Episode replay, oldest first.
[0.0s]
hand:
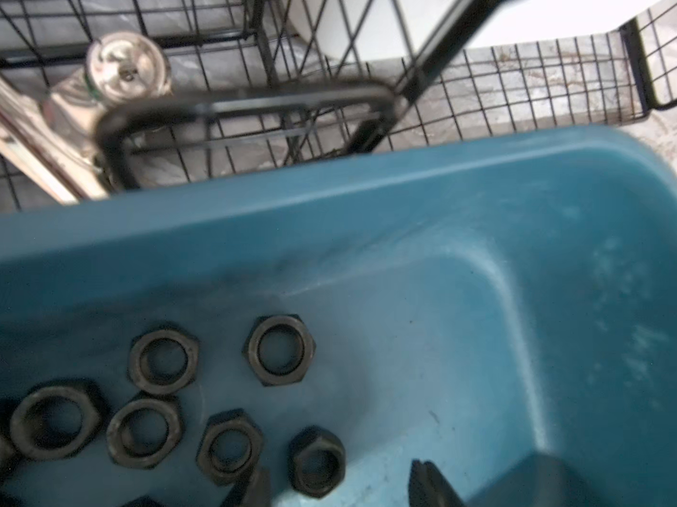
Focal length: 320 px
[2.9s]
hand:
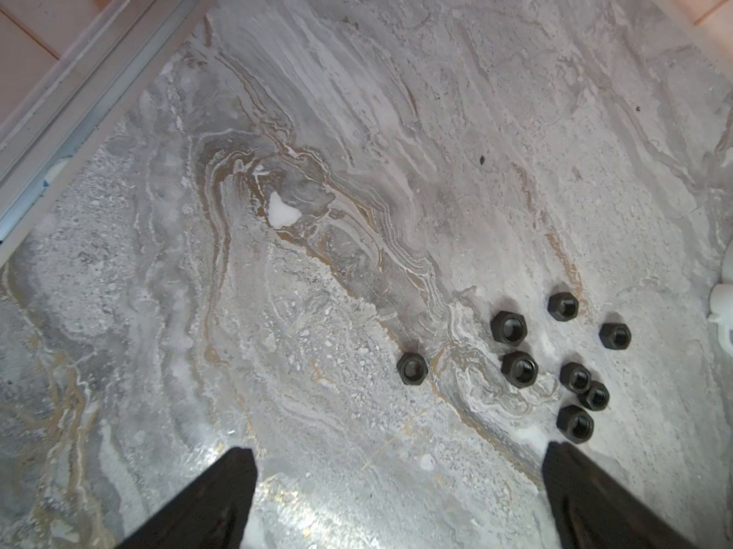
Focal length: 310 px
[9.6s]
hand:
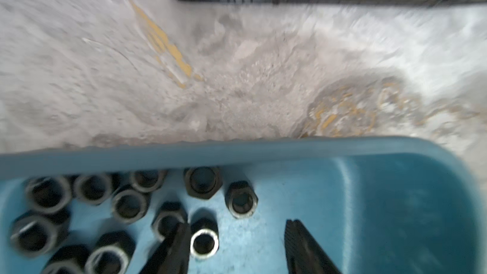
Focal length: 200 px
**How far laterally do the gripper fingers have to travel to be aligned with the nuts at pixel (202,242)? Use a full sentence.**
Relative to the jaws, the side-to-side position of the nuts at pixel (202,242) is 0.02 metres left.

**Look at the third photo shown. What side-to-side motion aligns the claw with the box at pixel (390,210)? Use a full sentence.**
Relative to the jaws, the side-to-side position of the box at pixel (390,210) is 0.08 metres right.

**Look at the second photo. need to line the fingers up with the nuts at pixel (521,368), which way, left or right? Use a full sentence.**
To grasp the nuts at pixel (521,368), the jaws have to slide right.

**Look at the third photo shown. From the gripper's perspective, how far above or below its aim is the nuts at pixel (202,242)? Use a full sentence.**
In the tool frame, the up-or-down offset from the tool line to the nuts at pixel (202,242) is 0.03 metres down.

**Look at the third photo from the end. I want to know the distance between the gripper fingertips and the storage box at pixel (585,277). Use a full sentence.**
The gap from the gripper tips to the storage box at pixel (585,277) is around 0.10 metres.

